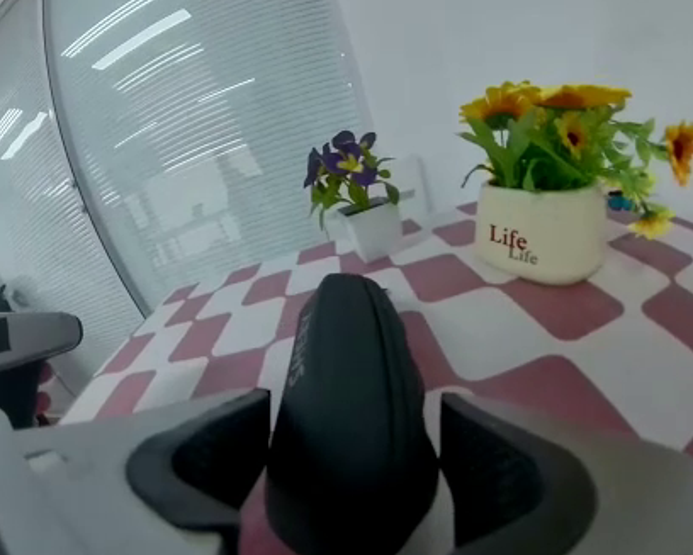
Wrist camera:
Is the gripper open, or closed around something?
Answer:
Closed around a dark object
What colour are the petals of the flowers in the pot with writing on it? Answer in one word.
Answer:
Yellow
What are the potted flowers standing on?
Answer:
A checkered tabletop
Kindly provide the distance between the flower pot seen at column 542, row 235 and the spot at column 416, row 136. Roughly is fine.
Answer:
The distance is about 69cm.
